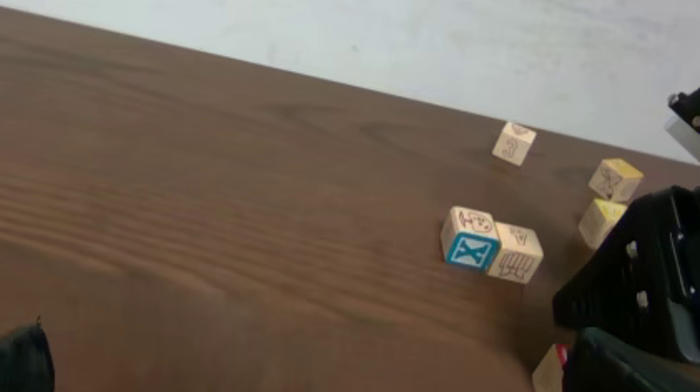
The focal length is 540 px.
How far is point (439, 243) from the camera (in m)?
0.40
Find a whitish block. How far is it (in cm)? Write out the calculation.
Pixel: (517, 258)
Edge pixels: (510, 280), (522, 228)
Apparent size = sqrt((522 - 510)**2 + (280 - 228)**2) = 53 px
True size ~ 3.8 cm
Distance = focal length * true size / apparent size = 540 * 3.8 / 53 = 38.7 cm
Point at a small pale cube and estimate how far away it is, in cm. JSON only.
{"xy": [547, 374], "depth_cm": 30.3}
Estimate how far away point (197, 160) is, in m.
0.43
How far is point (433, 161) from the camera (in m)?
0.51
